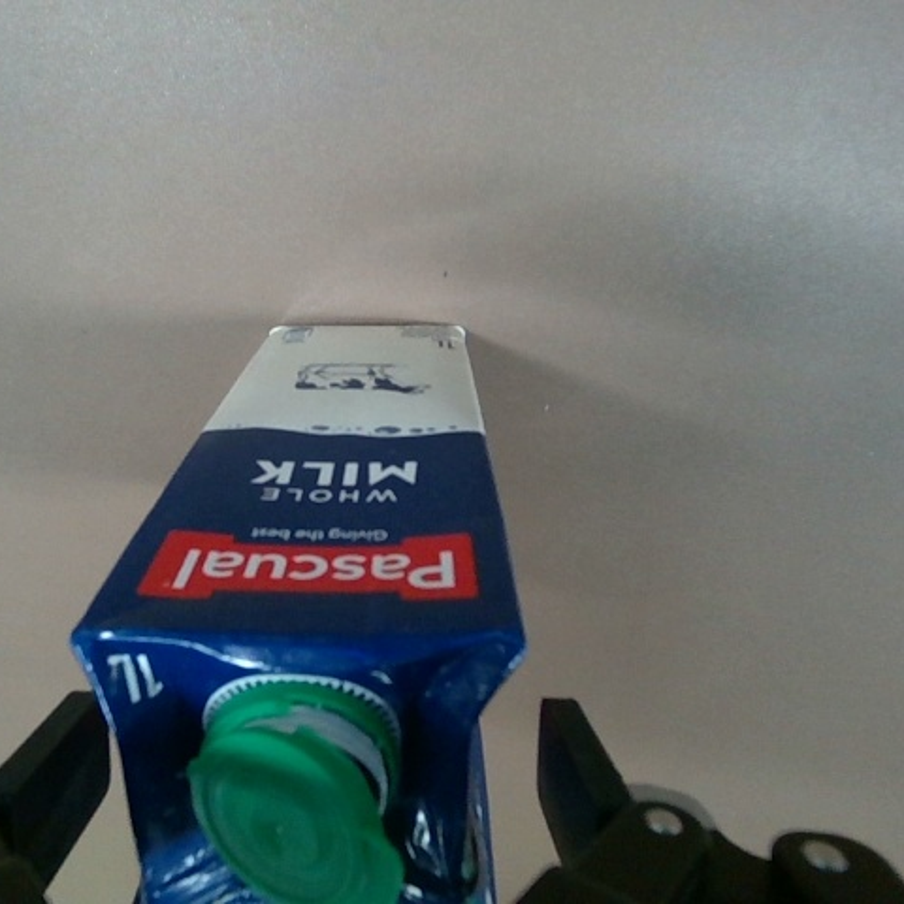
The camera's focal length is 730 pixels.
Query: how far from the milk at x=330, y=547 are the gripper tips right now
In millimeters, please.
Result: approx. 55mm
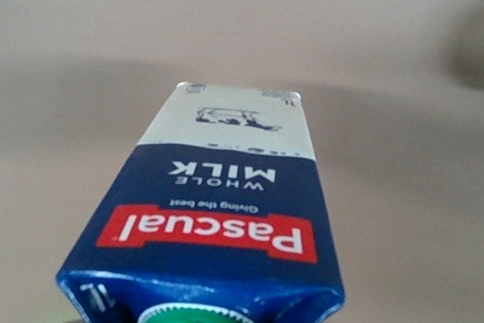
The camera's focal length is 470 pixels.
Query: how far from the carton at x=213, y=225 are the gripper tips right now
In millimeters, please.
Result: approx. 54mm
